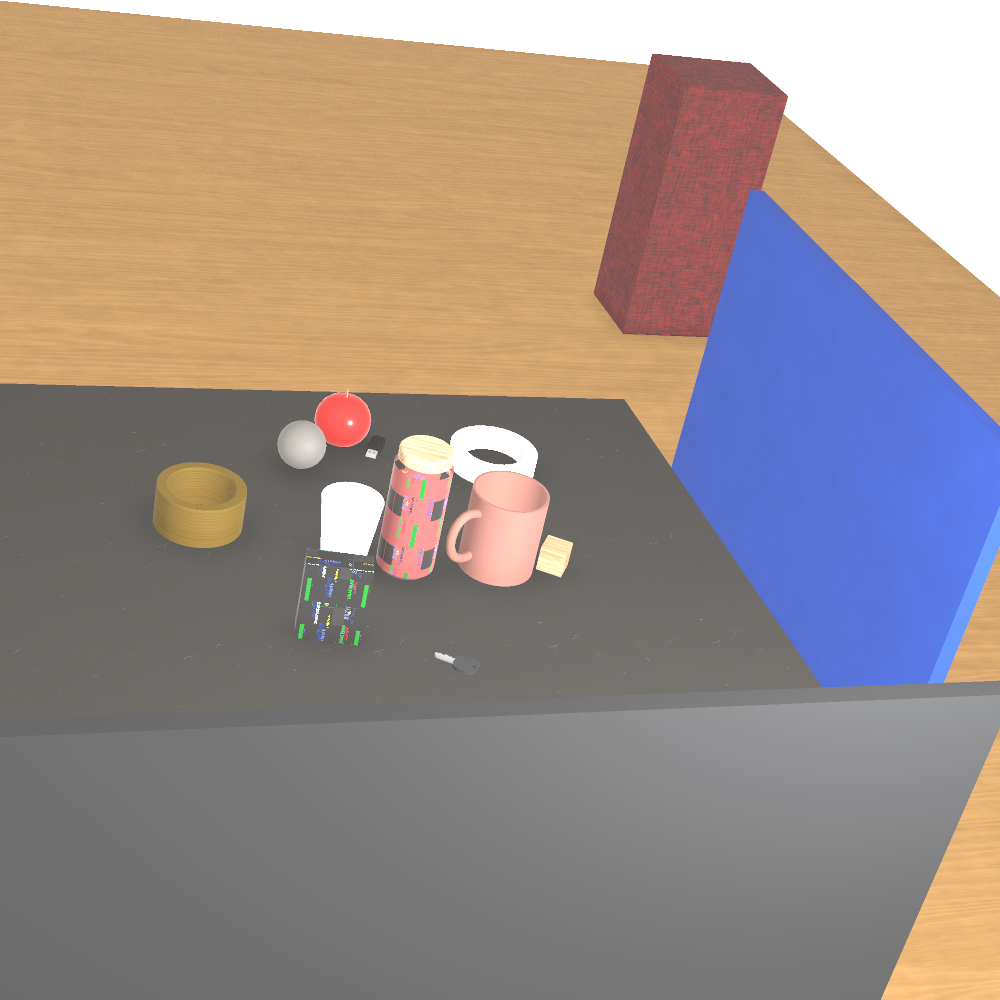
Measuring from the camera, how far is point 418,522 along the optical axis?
6.067 ft

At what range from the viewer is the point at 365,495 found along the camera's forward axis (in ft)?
6.20

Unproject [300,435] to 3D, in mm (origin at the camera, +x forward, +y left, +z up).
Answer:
(2012, 230, 74)

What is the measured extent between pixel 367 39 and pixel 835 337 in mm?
4589

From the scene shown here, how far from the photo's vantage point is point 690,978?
65.96 inches

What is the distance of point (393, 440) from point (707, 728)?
773mm

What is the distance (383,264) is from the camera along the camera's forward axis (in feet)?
15.35

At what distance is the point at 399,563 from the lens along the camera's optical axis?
1.88 metres

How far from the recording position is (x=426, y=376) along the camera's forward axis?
417.9 centimetres

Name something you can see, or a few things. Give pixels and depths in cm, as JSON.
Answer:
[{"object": "jar", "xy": [415, 507], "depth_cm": 183.9}, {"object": "block", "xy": [554, 555], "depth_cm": 194.7}]

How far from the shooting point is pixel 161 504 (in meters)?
1.86

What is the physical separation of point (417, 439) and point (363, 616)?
210 millimetres

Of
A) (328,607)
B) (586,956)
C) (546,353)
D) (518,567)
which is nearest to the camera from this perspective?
(586,956)

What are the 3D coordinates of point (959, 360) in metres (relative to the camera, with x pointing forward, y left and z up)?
(4.882, -1.286, 0.390)

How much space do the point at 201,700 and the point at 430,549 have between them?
1.096 feet

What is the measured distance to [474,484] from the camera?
6.240 feet

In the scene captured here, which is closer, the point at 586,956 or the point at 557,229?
the point at 586,956

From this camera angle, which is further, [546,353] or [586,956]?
[546,353]
